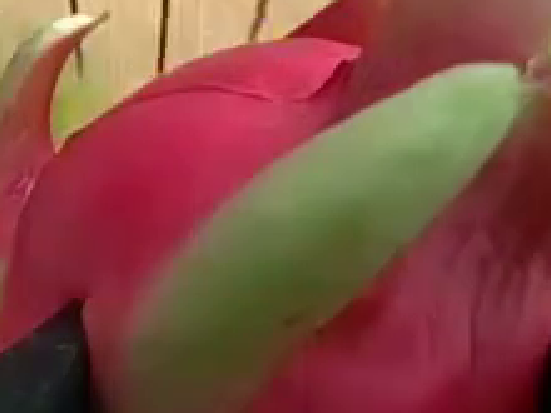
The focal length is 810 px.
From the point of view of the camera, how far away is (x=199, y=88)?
0.10m

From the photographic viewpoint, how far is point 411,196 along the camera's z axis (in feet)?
0.24

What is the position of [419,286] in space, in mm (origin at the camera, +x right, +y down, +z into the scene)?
(14, 8, 81)

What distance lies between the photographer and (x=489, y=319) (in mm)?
84

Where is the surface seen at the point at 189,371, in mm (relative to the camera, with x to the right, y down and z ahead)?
(-8, 16, 78)

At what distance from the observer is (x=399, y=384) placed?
8.1 centimetres

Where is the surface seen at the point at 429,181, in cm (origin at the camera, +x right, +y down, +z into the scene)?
(1.4, -0.2, 7.3)

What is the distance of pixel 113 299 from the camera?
0.290 ft

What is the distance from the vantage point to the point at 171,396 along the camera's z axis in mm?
79

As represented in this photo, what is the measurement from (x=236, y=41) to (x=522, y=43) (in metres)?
0.26

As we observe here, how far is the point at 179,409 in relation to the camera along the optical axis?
7.9 centimetres

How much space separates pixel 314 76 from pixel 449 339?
0.03m

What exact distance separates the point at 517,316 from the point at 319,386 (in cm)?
2.2

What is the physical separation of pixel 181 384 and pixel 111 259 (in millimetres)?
18

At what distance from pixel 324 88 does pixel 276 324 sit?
0.095 ft

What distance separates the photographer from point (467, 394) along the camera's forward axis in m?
0.08

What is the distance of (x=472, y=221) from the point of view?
0.08 m
